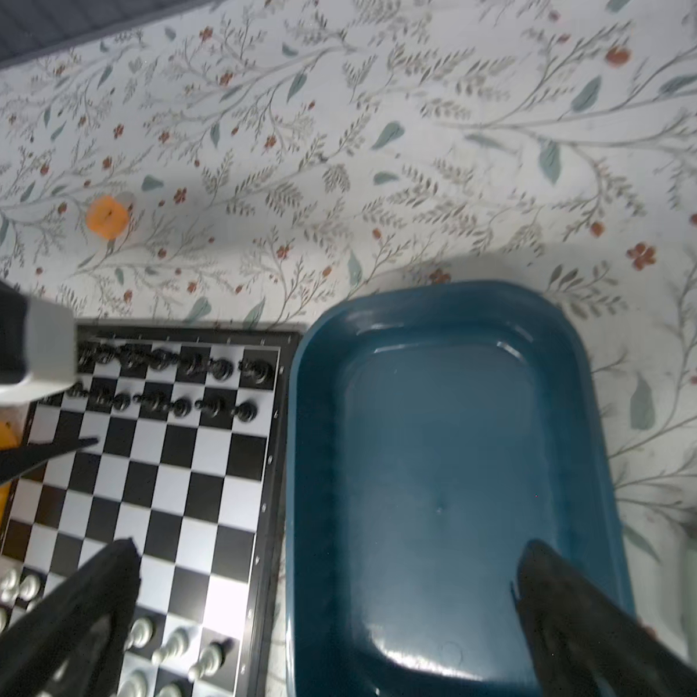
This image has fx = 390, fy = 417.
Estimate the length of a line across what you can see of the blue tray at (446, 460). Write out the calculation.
Physical span ≈ 16.3 cm
Edge pixels: (287, 489), (612, 489)
Span in pixels = 612 - 287 = 325 px
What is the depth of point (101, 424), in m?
0.349
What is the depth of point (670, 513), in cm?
22.0
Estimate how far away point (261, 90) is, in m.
0.401
